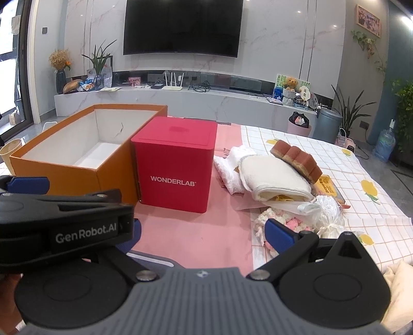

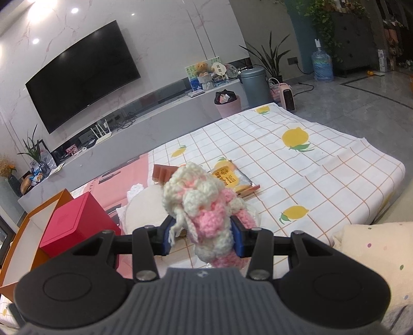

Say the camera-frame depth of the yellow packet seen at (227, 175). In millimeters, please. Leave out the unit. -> 383
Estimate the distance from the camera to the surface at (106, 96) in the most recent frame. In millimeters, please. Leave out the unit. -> 1705
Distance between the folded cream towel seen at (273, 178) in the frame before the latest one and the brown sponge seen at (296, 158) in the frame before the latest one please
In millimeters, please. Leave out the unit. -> 80
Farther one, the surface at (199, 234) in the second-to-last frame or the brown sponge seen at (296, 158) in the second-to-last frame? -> brown sponge seen at (296, 158) in the second-to-last frame
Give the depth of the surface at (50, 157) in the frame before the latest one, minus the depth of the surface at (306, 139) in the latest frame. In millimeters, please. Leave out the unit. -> -124
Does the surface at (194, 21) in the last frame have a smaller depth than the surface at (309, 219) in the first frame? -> No.
